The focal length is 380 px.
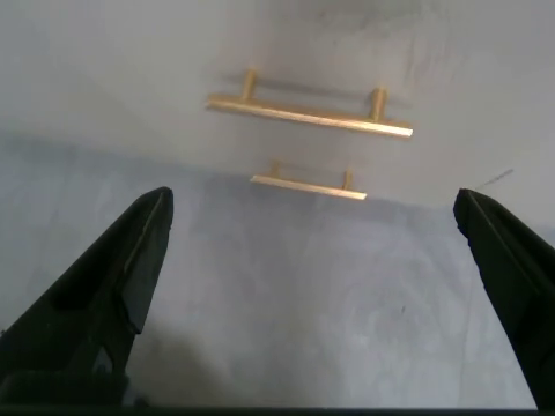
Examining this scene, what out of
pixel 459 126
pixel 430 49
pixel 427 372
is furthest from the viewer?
pixel 427 372

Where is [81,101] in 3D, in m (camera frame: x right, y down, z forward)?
(-0.210, -0.115, 0.410)

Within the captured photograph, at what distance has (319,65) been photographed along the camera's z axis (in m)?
0.28

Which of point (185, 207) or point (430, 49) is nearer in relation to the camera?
point (430, 49)

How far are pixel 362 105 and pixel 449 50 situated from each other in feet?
0.31

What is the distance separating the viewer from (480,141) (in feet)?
1.13

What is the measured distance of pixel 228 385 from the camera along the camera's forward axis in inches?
25.83

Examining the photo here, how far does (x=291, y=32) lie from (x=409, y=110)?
12.7 centimetres

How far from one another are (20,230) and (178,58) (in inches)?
24.93

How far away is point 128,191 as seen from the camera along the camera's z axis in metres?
0.73

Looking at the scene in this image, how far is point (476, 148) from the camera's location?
35.8 cm

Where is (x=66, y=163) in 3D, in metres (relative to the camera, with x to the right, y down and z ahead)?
(-0.416, -0.088, 0.757)

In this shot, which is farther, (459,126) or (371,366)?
(371,366)

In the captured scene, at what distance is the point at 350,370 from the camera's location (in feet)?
2.11

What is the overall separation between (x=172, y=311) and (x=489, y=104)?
591mm

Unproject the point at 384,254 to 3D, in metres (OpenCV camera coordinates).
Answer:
(0.188, 0.082, 0.660)

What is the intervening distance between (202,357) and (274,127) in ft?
1.50

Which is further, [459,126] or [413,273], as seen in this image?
[413,273]

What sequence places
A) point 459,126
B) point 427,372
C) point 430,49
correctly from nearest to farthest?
point 430,49
point 459,126
point 427,372

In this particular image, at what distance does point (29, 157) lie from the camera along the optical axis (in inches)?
30.26

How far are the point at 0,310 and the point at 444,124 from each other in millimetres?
811

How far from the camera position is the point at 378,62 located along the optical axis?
0.26 m

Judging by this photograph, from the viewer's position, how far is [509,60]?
234mm
